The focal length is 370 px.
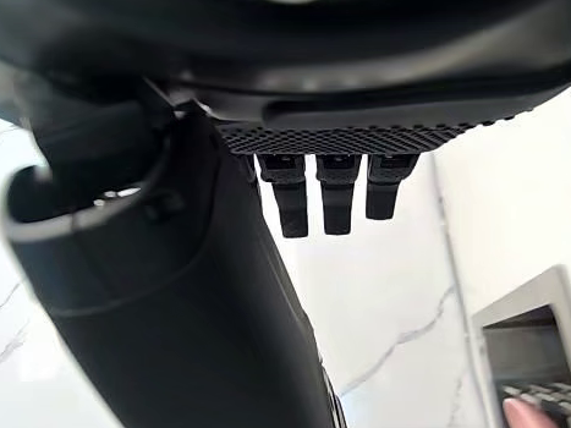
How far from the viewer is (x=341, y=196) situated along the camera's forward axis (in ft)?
0.604

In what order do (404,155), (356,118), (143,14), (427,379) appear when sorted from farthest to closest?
(427,379)
(404,155)
(356,118)
(143,14)

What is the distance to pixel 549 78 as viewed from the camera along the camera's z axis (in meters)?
0.057

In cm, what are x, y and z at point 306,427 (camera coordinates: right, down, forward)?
(0.4, 4.2, 7.5)

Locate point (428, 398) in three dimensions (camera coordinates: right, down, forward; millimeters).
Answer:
(198, 253, 501)

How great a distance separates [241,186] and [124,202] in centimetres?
2.0

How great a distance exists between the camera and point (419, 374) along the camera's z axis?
20.18 inches

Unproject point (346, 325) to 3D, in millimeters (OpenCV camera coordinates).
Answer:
(93, 168, 553)

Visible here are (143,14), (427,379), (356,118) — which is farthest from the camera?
(427,379)

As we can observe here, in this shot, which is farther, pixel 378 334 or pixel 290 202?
pixel 378 334

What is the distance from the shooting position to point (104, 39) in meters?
0.051

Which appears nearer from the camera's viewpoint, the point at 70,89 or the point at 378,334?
the point at 70,89

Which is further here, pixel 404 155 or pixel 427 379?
pixel 427 379

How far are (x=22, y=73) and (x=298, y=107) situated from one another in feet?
0.132

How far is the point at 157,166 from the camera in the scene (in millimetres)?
54

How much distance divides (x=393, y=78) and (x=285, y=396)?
0.195ft

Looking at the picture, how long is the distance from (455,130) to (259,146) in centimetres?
4.7

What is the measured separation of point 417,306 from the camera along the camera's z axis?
0.541m

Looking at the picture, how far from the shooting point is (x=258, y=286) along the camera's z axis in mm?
64

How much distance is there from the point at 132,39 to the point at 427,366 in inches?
22.29

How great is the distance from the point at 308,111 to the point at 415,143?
3.3 centimetres

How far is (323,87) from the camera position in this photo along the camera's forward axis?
60mm

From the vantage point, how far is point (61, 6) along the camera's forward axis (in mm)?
48
